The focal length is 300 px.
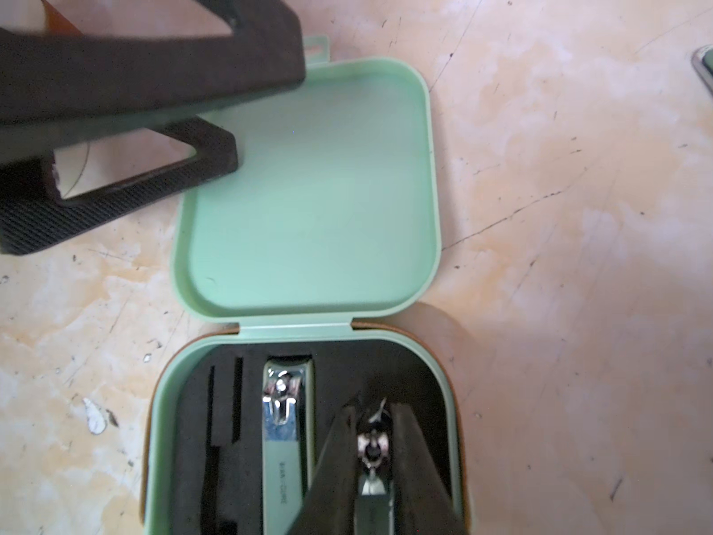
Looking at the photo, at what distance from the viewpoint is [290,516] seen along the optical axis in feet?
0.348

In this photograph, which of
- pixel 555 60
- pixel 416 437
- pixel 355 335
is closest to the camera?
pixel 416 437

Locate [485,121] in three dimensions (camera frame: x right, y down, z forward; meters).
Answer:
(0.057, -0.060, 0.130)

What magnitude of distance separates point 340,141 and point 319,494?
12.3 cm

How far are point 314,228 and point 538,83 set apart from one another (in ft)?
0.381

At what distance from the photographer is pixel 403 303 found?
11.8cm

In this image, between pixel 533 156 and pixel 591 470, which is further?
pixel 533 156

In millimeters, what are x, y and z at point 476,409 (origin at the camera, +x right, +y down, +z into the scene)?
(46, 50, 112)

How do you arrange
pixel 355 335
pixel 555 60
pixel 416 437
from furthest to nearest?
pixel 555 60
pixel 355 335
pixel 416 437

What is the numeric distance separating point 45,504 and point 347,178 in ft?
0.603

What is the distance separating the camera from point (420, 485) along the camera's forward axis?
68 millimetres

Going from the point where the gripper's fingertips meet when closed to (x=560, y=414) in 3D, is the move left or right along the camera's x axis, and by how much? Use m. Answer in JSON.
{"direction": "right", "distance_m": 0.070}

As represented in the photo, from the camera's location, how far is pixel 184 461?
0.381ft

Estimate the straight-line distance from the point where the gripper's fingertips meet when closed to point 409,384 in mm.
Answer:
20

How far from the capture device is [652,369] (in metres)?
0.104

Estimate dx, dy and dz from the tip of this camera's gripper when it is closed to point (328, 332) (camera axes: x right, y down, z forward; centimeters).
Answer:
(-1.5, -2.8, 1.5)

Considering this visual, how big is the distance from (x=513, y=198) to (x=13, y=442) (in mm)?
242

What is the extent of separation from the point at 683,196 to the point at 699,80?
4.9 cm

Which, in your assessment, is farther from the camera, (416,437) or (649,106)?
(649,106)

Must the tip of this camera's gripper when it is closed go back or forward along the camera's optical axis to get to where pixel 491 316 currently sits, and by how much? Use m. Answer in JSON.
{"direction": "forward", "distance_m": 0.021}

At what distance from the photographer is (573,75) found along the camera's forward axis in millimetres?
127

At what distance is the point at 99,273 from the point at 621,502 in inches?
9.13

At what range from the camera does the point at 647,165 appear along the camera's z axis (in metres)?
0.116

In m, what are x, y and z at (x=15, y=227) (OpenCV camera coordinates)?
(-0.114, -0.012, 0.105)

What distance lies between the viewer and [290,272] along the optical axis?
0.129 metres

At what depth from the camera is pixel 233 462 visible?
0.114m

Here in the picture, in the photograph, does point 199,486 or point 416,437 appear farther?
point 199,486
